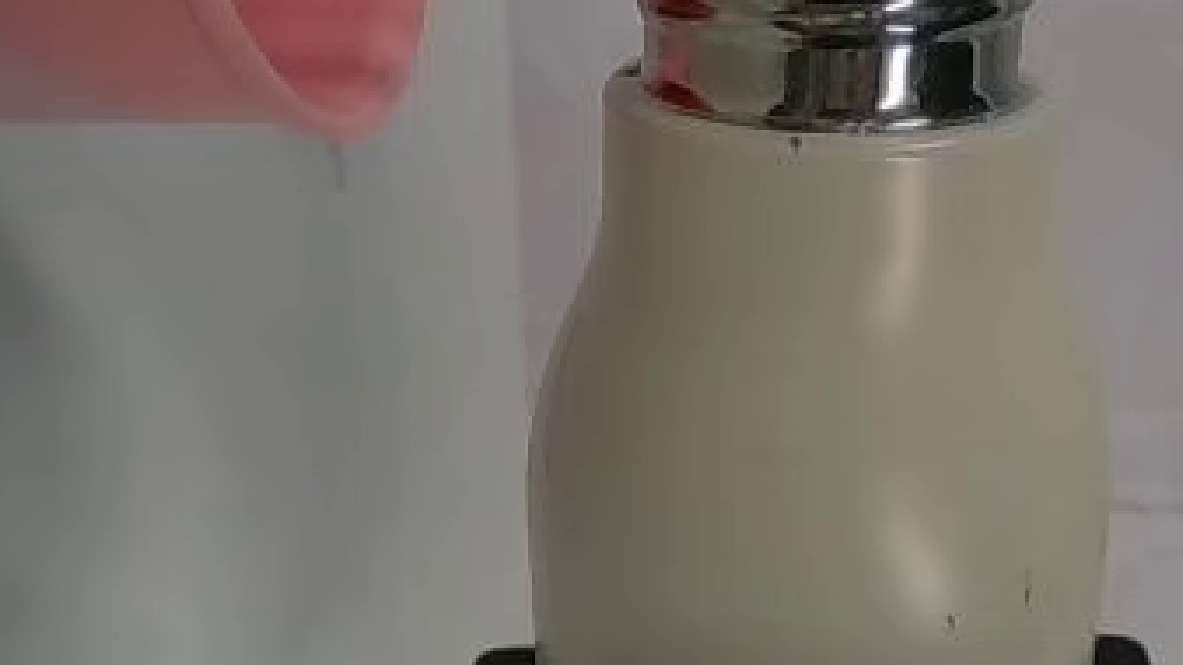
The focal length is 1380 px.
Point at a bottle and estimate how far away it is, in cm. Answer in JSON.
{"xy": [820, 491], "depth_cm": 13.5}
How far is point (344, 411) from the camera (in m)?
0.35
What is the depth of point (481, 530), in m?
0.45
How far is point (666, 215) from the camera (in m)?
0.14
